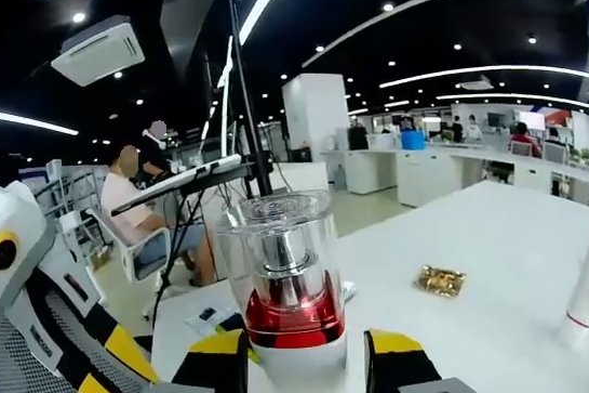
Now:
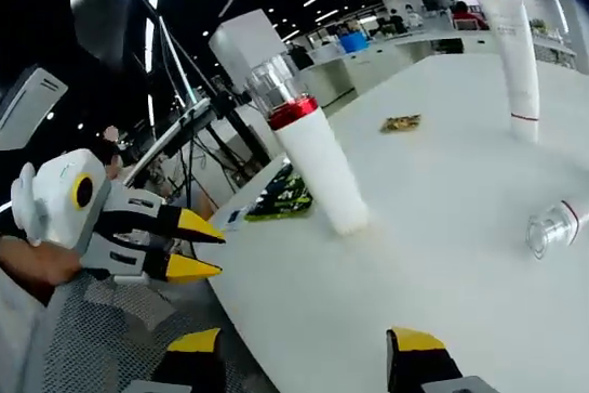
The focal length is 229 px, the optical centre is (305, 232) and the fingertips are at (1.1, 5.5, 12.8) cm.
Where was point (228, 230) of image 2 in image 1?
[195, 328]
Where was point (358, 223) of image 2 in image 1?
out of view
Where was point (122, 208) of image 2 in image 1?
[56, 279]
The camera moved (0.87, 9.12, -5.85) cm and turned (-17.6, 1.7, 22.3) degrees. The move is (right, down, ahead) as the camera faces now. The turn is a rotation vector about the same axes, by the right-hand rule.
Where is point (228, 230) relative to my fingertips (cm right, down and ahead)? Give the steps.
Match in image 1: (195, 328)
Lens distortion: too large to triangulate
Depth by eye ~ 33.9 cm
Right of the camera ~ -11.9 cm
Down from the camera ~ -0.4 cm
From the fingertips = (right, down, depth) - fingertips = (-11.9, -0.4, 33.9) - (1.1, 5.5, 12.8) = (-13.0, -5.9, 21.1) cm
Is that point where the fingertips would close? no
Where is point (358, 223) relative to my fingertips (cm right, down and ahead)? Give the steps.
Match in image 1: out of view, so can't triangulate
Depth by eye ~ 20.9 cm
Right of the camera = (x - centre x) * depth / focal length = (358 - 305) * 20.9 / 229 = 4.8 cm
Down from the camera = (y - centre y) * depth / focal length = (223 - 232) * 20.9 / 229 = -0.8 cm
From the fingertips = (right, down, depth) - fingertips = (4.8, -0.8, 20.9) - (1.1, 5.5, 12.8) = (3.7, -6.3, 8.1) cm
Is that point where the fingertips would close? no
